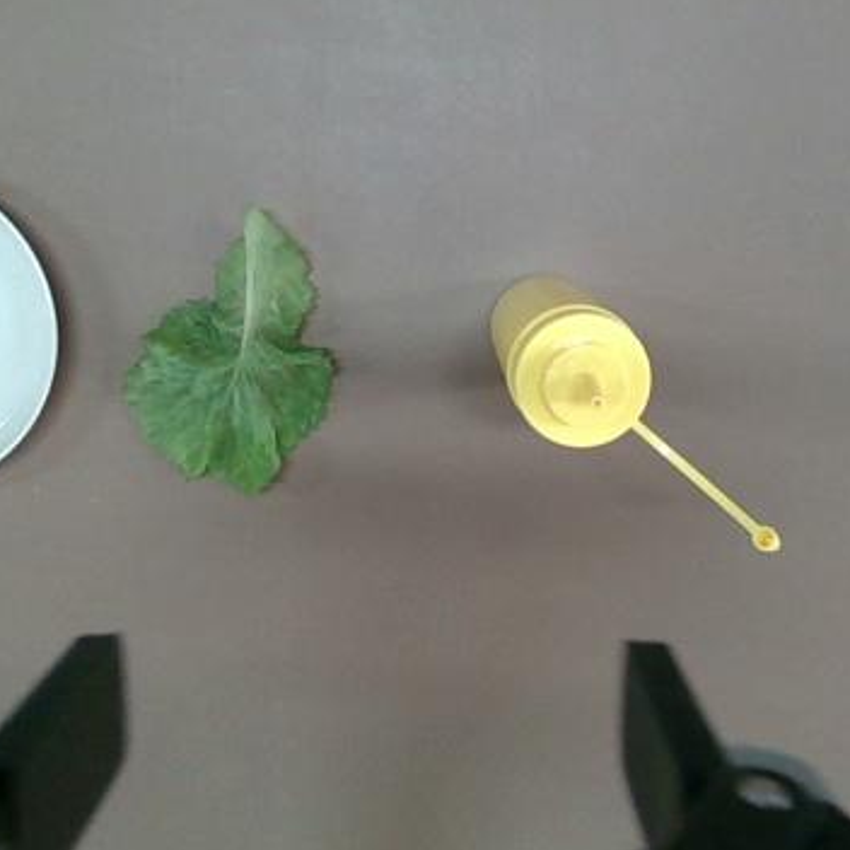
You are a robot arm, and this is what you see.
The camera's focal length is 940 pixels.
1. From the camera's angle, does the yellow squeeze bottle at x=573, y=363 head right if it's pushed away from the green lettuce leaf?
yes
2. The green lettuce leaf would fall on which page of a book spread, right or left, if the image is printed mirrored?
right
3. Going by the picture, should the yellow squeeze bottle at x=573, y=363 be shifted left or right to make it more off-centre?
right
